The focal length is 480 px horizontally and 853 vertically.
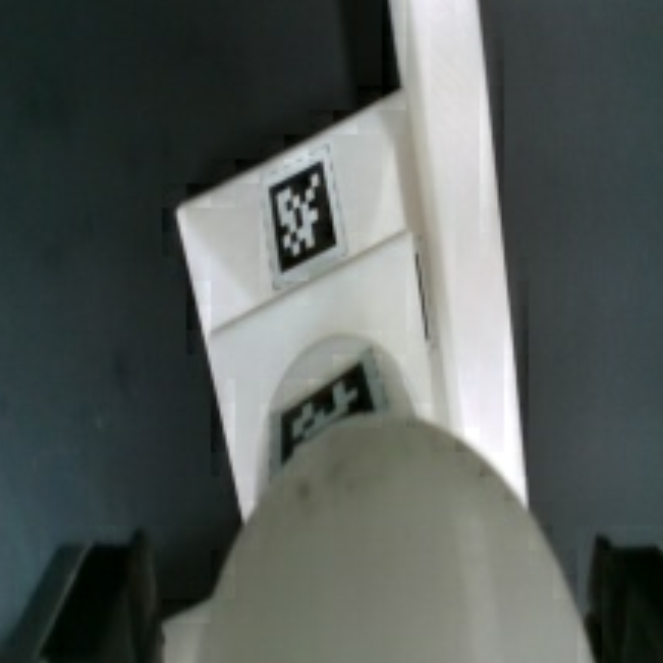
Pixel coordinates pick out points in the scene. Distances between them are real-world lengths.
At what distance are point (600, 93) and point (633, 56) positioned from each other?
15 millimetres

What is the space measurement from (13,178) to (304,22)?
108 millimetres

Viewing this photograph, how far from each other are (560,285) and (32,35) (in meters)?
0.205

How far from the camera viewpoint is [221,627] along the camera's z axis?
2.48 inches

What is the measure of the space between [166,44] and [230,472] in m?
0.095

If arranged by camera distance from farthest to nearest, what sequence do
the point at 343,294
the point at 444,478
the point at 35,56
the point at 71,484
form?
the point at 71,484 > the point at 35,56 > the point at 343,294 > the point at 444,478

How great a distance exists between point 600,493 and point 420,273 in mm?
108

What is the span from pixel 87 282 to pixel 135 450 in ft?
0.135

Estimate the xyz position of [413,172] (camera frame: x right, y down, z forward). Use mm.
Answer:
(30, -32, 174)

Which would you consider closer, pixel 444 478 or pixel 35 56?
pixel 444 478

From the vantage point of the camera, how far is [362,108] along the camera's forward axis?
180 millimetres

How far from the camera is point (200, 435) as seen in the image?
0.196 metres

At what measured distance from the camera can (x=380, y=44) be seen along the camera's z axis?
177 millimetres

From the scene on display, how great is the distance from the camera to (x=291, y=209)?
16.7 cm

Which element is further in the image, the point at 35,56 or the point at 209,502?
the point at 209,502

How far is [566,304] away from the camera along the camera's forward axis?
20.0 centimetres

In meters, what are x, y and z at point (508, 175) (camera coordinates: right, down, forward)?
(0.070, -0.035, 0.189)

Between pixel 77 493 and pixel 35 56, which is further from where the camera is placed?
pixel 77 493

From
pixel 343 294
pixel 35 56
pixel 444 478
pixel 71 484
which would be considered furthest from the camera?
pixel 71 484

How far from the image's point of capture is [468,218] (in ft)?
0.521

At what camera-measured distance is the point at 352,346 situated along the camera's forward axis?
0.385ft

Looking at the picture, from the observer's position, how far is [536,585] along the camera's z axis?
6.2 cm

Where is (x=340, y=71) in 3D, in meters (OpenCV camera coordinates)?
(0.003, -0.054, 0.177)
